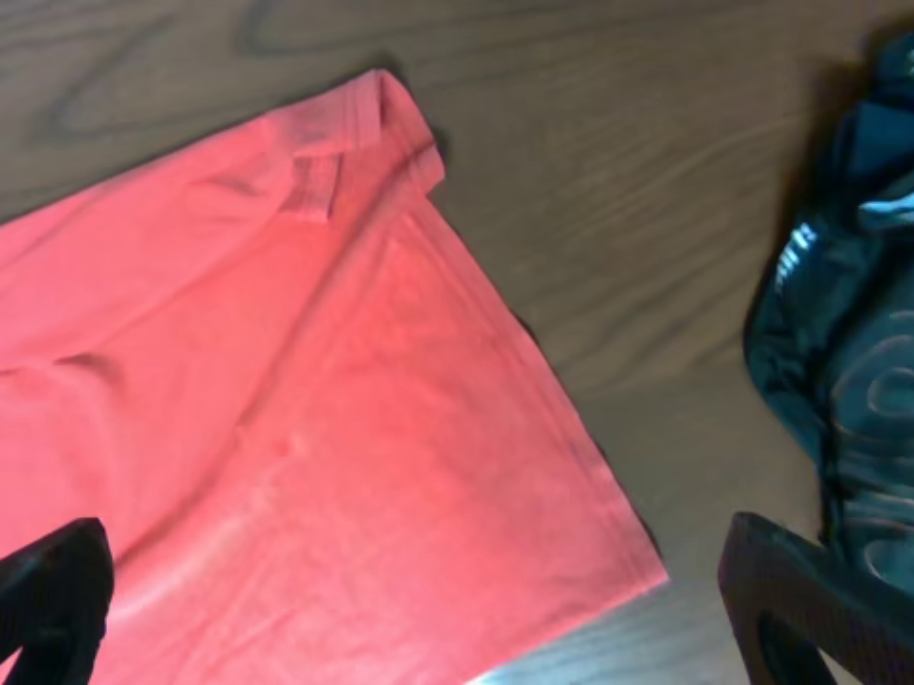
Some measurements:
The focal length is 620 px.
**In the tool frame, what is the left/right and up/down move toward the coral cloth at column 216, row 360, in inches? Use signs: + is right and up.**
[-4.7, -3.7]

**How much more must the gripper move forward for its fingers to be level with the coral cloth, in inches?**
10.2

